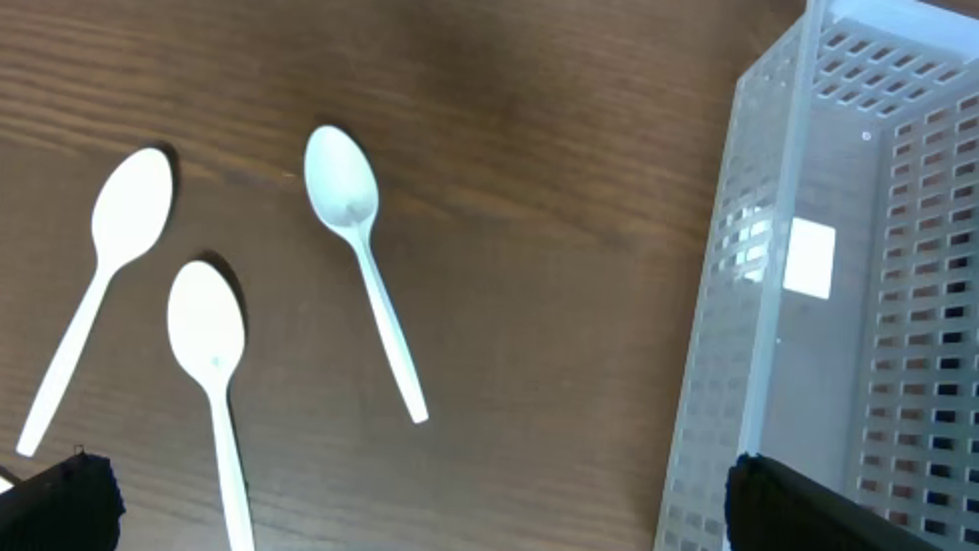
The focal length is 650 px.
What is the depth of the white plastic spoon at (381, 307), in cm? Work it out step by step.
Real size: about 17.0 cm
Endpoints: (321, 126), (419, 421)
Size in pixels = sqrt((419 - 321)^2 + (421 - 126)^2) = 311 px
Depth = focal length * real size / size in pixels = 650 * 17.0 / 311 = 35.5 cm
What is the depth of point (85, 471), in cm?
8.9
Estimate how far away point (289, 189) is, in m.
0.37
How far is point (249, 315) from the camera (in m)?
0.35
